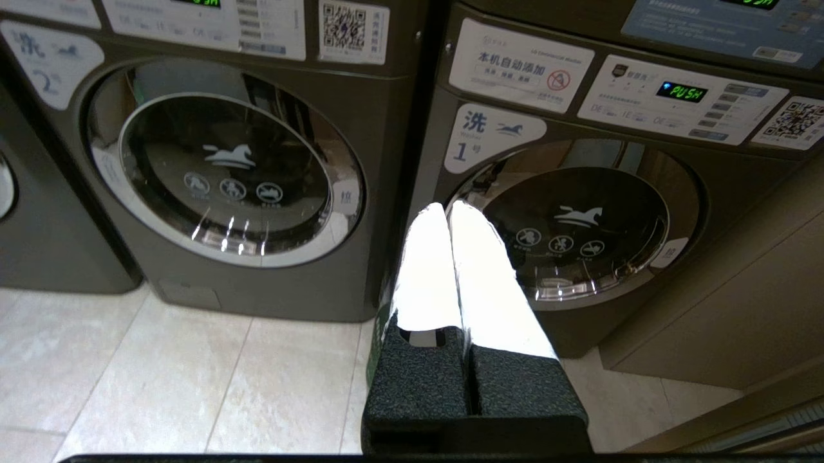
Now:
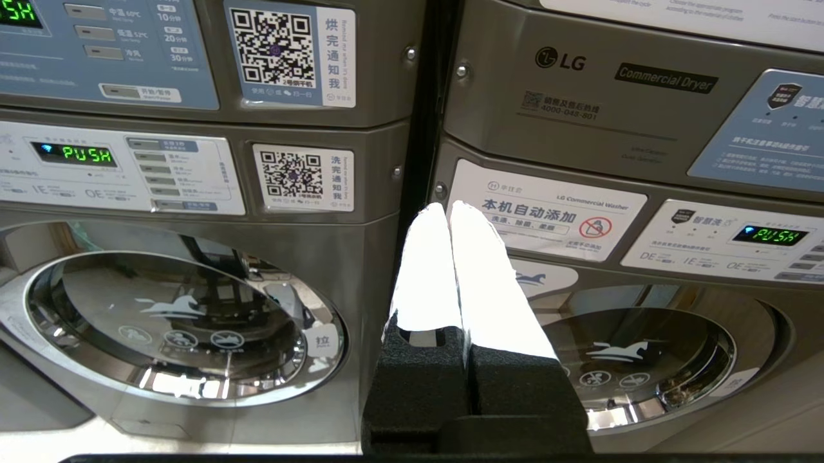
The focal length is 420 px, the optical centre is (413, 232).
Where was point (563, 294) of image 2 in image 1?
[535, 146]
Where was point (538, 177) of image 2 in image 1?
[518, 32]
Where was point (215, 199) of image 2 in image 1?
[285, 44]
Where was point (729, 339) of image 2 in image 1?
[662, 203]
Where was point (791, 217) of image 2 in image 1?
[695, 75]
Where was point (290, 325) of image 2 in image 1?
[321, 179]
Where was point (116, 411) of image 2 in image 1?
[165, 269]
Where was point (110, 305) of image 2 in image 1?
[181, 152]
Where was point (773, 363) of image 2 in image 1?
[699, 233]
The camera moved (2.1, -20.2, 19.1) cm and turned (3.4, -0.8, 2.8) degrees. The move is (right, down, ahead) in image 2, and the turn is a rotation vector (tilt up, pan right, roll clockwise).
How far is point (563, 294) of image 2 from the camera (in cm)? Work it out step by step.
Same point in image 1: (535, 146)
Lens distortion: small
With the camera's turn undone = (535, 146) rotated by (-3.4, 0.8, -2.8) degrees = (536, 165)
Shift in y = 165 - 294 = -129 px
Pixels from centre = 165 - 232 = -67 px
Depth = (focal length × move down - pixels from centre × move ahead) / shift = (420 × (-20.2) - (-67) × 19.1) / (-129) = (-8484 - (-1279.7)) / (-129) = -7204.3 / (-129) = 55.8 cm
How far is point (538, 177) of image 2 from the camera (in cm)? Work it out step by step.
Same point in image 1: (518, 32)
Lens distortion: small
With the camera's turn undone = (518, 32) rotated by (-3.4, 0.8, -2.8) degrees = (512, 56)
Shift in y = 56 - 177 = -121 px
Pixels from centre = 56 - 232 = -176 px
Depth = (focal length × move down - pixels from centre × move ahead) / shift = (420 × (-20.2) - (-176) × 19.1) / (-121) = (-8484 - (-3361.6)) / (-121) = -5122.4 / (-121) = 42.3 cm
